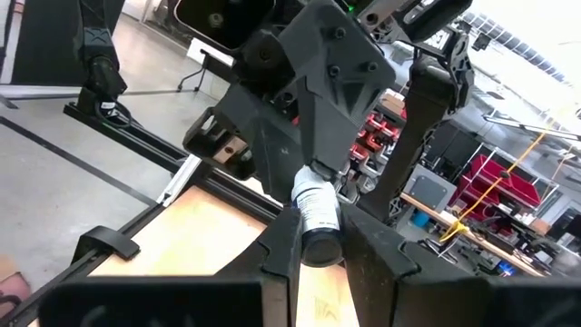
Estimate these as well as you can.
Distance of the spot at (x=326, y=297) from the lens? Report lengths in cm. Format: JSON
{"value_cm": 48.4}
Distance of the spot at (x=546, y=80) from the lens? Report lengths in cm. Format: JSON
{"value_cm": 371.7}
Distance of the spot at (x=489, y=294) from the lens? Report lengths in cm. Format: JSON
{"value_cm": 3.4}
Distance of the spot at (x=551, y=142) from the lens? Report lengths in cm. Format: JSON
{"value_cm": 422.0}
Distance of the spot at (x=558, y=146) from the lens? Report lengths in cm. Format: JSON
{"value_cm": 421.2}
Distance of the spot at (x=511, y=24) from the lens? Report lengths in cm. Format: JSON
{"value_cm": 332.5}
